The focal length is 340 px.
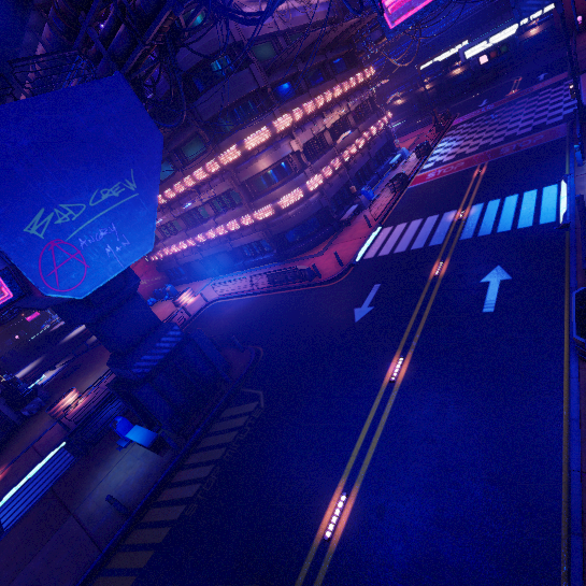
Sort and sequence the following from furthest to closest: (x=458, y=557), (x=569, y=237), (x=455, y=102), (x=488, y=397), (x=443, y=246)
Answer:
(x=455, y=102), (x=443, y=246), (x=569, y=237), (x=488, y=397), (x=458, y=557)

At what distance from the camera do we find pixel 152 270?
40.8m

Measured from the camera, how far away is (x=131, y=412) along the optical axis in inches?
789

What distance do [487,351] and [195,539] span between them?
10896 millimetres

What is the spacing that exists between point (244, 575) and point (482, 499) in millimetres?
6319

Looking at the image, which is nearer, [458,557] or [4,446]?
[458,557]

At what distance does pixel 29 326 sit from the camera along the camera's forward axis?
246 feet

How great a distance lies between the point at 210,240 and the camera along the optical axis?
1256 inches

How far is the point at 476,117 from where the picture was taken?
35.0 metres

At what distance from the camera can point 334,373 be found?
45.7ft

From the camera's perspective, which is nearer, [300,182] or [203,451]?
[203,451]

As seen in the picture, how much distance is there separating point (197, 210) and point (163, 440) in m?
21.1

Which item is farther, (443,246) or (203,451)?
(443,246)

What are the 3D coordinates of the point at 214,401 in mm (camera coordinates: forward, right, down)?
(16457, -3689, 5073)

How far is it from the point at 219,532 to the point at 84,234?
34.7 ft

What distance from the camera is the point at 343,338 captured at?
15.6 meters

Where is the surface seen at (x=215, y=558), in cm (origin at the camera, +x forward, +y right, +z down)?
(1016, -220, 754)

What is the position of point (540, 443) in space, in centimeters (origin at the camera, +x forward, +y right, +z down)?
(816, 579, 350)

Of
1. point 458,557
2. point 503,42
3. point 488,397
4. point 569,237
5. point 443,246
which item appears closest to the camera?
point 458,557

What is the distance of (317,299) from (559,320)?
1163 cm

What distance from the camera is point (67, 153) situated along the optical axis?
1166 centimetres

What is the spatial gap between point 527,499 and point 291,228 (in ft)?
73.0

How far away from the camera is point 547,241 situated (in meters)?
13.7
